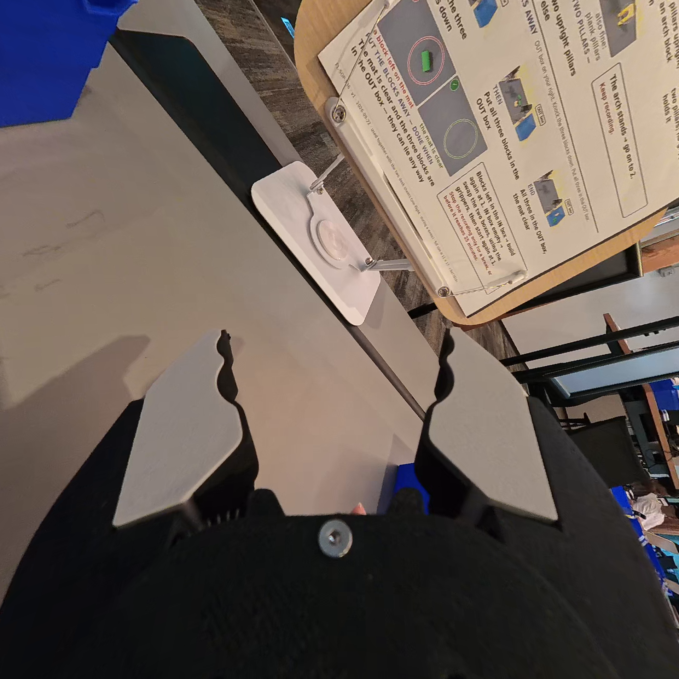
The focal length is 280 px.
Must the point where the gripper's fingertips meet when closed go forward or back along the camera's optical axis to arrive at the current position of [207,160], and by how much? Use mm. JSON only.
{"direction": "forward", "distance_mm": 153}

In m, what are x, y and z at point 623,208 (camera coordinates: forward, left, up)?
(0.276, -0.276, 0.127)

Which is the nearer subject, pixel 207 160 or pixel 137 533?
pixel 137 533

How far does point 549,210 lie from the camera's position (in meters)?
0.279

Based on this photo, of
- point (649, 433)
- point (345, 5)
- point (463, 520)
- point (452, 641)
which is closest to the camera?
point (452, 641)

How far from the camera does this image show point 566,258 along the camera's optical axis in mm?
303

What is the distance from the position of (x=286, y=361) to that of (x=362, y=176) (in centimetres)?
19.6

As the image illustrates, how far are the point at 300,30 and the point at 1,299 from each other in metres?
0.279

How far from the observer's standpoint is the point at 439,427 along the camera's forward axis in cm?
7.6

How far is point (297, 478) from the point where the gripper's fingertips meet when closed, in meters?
0.188

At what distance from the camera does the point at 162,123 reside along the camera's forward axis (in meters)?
0.272

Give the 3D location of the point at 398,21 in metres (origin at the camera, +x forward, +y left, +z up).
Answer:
(0.217, -0.045, 0.242)

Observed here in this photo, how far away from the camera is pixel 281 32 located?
7.155ft

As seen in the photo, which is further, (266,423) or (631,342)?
(631,342)

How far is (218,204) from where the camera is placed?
0.962 ft

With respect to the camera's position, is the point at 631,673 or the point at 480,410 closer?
the point at 631,673

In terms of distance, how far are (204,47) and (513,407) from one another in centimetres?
50.5

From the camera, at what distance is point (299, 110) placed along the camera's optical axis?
200.7 centimetres

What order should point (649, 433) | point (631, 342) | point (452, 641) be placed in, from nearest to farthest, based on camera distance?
point (452, 641) < point (649, 433) < point (631, 342)

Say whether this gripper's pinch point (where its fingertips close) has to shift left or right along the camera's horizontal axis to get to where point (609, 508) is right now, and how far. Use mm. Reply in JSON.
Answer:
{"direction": "right", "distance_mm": 57}

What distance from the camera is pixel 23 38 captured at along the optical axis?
14.1cm

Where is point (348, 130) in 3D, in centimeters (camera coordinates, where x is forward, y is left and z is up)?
(23.6, -0.8, 17.3)

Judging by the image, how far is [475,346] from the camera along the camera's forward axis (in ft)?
0.359

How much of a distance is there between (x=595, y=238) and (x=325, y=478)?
0.369 metres

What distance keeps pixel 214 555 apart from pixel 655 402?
2.521 m

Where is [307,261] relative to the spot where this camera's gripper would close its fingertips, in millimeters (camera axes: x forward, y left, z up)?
(221, 40, 93)

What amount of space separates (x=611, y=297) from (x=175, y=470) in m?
5.697
